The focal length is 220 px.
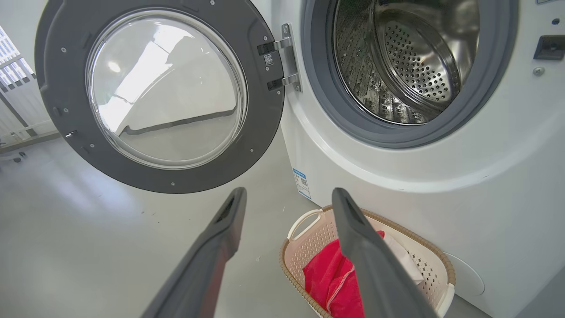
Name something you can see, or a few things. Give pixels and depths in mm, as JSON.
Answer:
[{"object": "basket", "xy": [309, 251], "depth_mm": 542}]

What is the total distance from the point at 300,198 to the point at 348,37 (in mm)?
555

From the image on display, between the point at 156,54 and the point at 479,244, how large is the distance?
63.1 cm

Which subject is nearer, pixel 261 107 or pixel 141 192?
pixel 261 107

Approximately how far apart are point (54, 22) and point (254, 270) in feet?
2.244

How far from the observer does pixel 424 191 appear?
37.1 centimetres

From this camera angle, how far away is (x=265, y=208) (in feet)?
2.752

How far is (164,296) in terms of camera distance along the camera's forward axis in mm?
59

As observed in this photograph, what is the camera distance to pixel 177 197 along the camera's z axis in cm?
105.8

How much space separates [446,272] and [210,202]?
853mm

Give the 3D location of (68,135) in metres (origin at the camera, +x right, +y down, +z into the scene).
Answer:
(-0.416, -0.080, 0.412)

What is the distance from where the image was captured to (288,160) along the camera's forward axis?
108.3cm

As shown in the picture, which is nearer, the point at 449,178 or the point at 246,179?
the point at 449,178

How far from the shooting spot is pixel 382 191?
454 mm

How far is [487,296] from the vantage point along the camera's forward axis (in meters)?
0.369

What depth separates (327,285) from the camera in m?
0.423

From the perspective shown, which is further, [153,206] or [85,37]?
[153,206]

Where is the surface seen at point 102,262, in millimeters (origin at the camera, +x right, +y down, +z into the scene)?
(-695, 335, 824)
